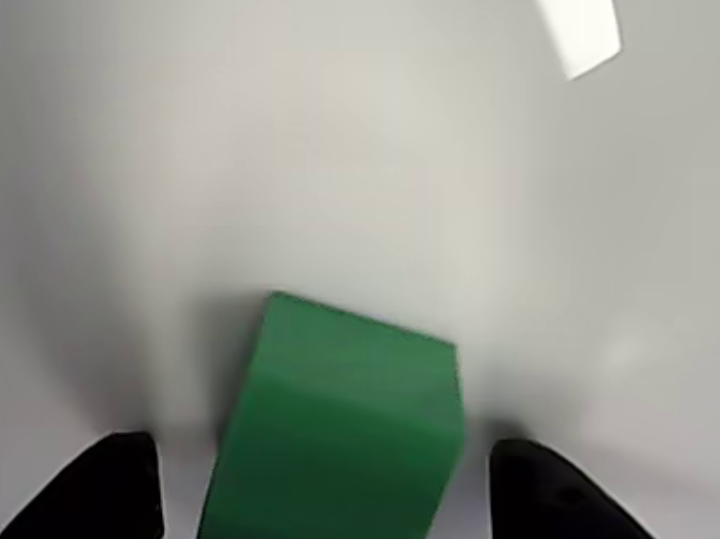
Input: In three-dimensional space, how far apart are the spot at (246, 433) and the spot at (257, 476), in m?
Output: 0.005 meters
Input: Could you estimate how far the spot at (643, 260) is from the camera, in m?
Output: 0.106 meters
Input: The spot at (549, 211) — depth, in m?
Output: 0.104 meters
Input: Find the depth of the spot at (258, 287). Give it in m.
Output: 0.107 meters
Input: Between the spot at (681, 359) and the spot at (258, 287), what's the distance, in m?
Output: 0.049 meters
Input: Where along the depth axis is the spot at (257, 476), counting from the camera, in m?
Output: 0.094 meters
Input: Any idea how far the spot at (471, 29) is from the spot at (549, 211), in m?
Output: 0.021 meters
